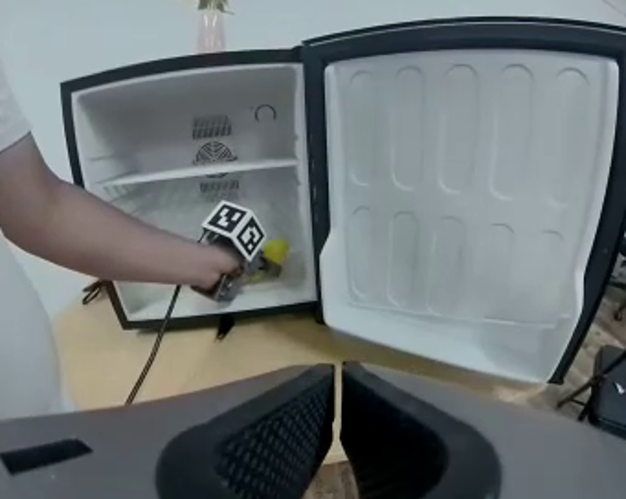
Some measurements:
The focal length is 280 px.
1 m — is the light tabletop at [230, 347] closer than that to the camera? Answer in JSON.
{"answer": true}
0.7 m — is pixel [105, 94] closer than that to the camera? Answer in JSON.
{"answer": true}
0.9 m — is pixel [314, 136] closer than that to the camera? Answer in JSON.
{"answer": true}
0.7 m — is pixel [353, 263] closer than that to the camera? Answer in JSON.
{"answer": true}
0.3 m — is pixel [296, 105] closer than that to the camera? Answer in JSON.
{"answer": false}
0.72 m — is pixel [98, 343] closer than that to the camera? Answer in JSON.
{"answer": true}
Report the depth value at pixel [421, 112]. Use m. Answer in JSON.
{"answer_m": 0.28}
